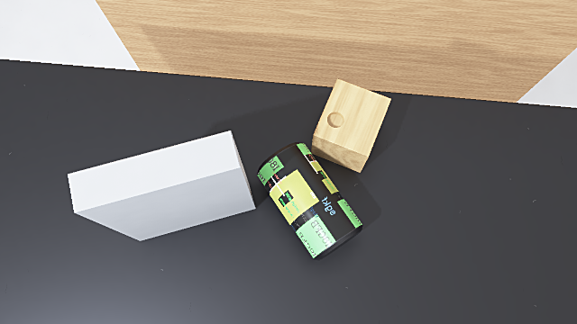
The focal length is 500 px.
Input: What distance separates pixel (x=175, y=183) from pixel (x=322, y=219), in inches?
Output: 7
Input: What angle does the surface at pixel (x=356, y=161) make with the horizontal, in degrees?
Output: 90
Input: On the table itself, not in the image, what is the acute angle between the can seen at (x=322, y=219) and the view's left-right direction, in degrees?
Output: 56
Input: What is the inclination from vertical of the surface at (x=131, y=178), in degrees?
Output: 90
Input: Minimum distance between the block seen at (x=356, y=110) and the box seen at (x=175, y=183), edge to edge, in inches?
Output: 3
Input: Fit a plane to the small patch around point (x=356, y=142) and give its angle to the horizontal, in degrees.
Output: 0
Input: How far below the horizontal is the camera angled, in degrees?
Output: 74
